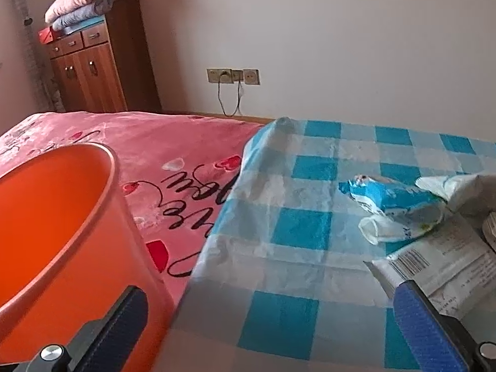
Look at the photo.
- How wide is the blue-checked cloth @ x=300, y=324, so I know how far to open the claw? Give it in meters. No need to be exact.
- 0.06 meters
